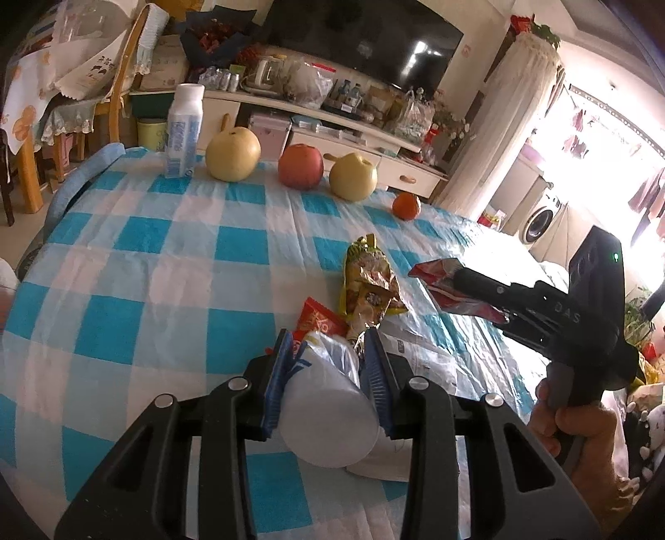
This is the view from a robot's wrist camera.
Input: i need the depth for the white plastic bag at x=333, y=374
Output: About 8.6 centimetres.
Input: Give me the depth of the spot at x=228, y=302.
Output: About 20.0 centimetres.
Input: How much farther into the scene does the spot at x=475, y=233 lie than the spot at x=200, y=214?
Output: About 31.8 centimetres.
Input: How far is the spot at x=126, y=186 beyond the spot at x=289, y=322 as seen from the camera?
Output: About 4.2 centimetres.
